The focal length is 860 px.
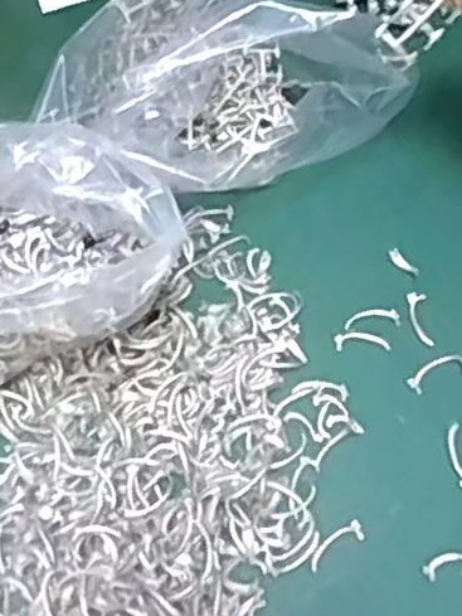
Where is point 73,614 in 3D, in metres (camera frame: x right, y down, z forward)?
(-0.071, 0.138, 0.429)

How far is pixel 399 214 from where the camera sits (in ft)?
1.652

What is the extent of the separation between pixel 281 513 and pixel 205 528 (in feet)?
0.123

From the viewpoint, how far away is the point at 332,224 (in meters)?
0.506

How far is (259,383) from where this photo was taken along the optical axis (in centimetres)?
47.1

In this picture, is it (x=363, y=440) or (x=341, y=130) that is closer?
(x=363, y=440)

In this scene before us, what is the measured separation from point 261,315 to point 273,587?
13.9 centimetres

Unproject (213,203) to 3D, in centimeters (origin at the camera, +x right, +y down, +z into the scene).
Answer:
(-1.1, -6.5, 53.0)

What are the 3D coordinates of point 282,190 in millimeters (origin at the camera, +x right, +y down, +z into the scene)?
(32, -72, 521)

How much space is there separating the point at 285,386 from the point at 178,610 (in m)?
0.119

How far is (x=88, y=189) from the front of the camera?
0.438 metres

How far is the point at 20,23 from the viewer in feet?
2.075

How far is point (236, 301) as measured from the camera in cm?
49.8

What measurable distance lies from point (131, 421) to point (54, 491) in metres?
0.051

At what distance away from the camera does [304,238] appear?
19.92 inches

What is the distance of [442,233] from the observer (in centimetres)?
49.6

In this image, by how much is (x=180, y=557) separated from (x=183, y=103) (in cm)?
26.6

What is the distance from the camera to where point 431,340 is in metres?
0.471

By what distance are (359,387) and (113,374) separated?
133mm
